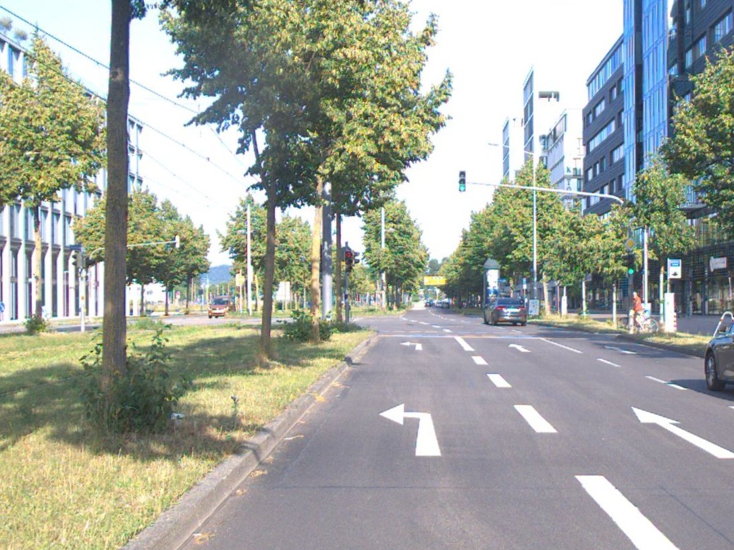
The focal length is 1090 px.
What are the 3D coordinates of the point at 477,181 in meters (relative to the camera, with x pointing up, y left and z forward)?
(3.59, -4.48, 43.99)

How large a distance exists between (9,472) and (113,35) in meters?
4.14

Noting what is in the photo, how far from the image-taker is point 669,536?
22.6ft

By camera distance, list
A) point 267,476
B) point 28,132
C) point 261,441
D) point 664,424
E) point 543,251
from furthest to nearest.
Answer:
point 543,251 → point 28,132 → point 664,424 → point 261,441 → point 267,476

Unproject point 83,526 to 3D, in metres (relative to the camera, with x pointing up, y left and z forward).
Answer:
(-1.39, 1.64, 6.42)

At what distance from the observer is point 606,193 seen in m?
43.6

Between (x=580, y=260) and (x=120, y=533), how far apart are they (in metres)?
53.3

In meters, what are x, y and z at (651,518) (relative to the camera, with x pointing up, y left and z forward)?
(-1.62, -1.98, 7.44)

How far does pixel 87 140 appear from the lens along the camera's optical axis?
3960 cm

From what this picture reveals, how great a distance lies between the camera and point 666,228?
38.6 meters

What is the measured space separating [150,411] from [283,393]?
4.46 meters

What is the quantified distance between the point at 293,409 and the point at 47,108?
32051mm

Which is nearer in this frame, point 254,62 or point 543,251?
point 254,62

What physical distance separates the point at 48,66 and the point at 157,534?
36104 millimetres

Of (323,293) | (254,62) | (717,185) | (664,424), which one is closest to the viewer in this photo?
(664,424)

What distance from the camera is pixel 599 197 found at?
4365 cm

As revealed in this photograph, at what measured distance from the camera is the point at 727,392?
17.5 metres

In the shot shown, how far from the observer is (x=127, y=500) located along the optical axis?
7.35 metres

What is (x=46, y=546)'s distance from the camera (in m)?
5.97

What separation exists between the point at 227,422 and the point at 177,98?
1086cm

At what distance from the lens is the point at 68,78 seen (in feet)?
128

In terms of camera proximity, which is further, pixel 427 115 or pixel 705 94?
pixel 427 115

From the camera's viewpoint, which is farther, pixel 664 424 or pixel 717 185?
pixel 717 185
